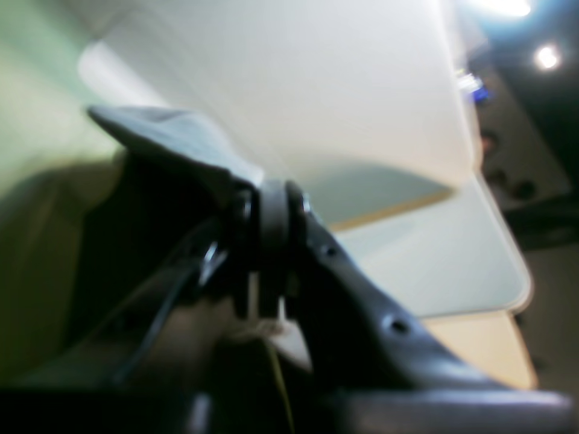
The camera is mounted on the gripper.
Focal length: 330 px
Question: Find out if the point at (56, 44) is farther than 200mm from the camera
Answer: yes

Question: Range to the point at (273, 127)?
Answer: 61cm

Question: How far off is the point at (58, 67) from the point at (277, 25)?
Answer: 31cm

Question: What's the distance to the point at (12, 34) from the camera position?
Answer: 38cm

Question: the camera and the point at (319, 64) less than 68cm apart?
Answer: yes

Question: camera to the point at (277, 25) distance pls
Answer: 46cm

